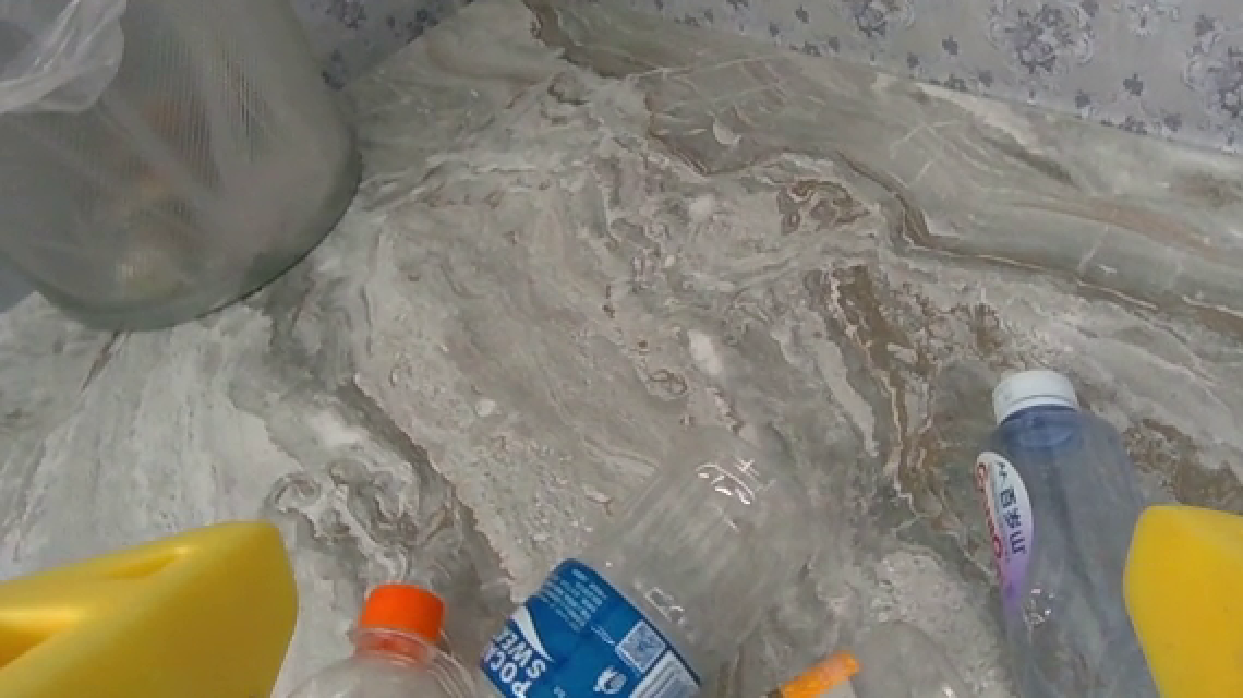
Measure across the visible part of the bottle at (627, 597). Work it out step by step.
True span ~ 6.0 cm
Endpoints: (578, 559), (715, 666)
Apparent span = sqrt((715 - 578)**2 + (666 - 559)**2) = 174 px
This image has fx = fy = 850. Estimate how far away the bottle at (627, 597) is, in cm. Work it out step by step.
Depth = focal length * true span / apparent span = 850 * 6.0 / 174 = 29.3 cm
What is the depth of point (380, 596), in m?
0.319
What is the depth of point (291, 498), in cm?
41.0
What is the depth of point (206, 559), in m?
0.081
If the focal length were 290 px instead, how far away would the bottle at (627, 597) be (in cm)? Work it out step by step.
Depth = focal length * true span / apparent span = 290 * 6.0 / 174 = 10.0 cm
